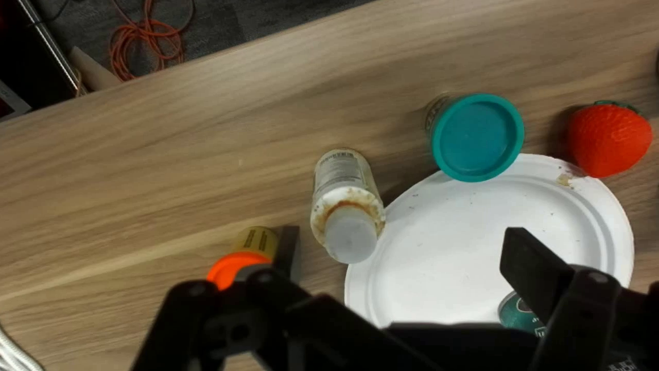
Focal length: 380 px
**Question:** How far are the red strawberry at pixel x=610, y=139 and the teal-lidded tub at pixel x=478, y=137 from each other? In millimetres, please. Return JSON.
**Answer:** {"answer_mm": 85}

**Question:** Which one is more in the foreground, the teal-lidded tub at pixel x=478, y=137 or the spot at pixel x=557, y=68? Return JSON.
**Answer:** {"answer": "teal-lidded tub at pixel x=478, y=137"}

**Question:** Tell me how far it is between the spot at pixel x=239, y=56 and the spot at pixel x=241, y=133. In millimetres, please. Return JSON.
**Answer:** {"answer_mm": 51}

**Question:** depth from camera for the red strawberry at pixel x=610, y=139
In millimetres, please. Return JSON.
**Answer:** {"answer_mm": 225}

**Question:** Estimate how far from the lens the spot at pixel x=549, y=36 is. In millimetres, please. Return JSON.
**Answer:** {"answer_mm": 242}

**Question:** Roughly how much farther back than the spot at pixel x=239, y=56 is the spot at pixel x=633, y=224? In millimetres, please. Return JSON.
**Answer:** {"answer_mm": 45}

